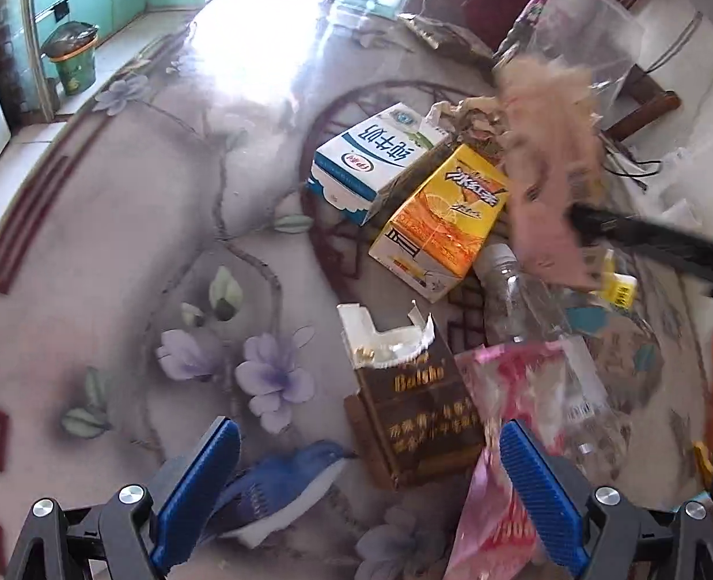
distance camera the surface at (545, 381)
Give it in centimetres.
17.1 centimetres.
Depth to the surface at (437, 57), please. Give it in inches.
17.4 inches.
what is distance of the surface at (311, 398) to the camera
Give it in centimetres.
18.3 centimetres.
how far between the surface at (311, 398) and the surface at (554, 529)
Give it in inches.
5.6 inches.
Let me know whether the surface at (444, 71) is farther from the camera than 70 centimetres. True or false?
False.
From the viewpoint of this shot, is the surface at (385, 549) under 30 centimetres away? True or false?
True.
